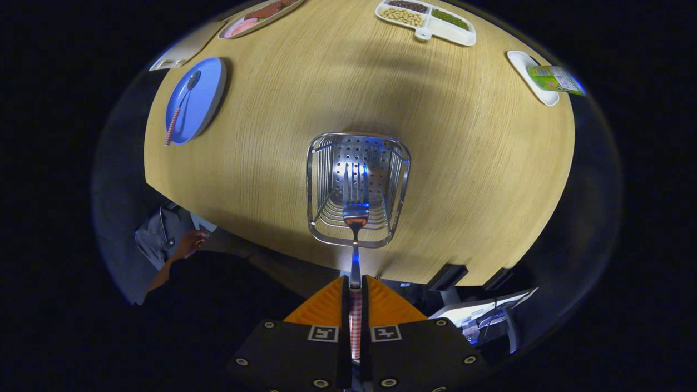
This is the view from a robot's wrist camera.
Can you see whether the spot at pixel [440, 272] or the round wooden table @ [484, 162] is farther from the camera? The spot at pixel [440, 272]
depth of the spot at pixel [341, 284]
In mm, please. 116 millimetres
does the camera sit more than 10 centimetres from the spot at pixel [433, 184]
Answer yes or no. Yes
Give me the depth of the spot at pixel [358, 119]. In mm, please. 197 millimetres
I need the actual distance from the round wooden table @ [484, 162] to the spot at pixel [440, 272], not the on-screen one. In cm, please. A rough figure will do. 22 centimetres
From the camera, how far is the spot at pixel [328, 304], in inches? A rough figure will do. 4 inches
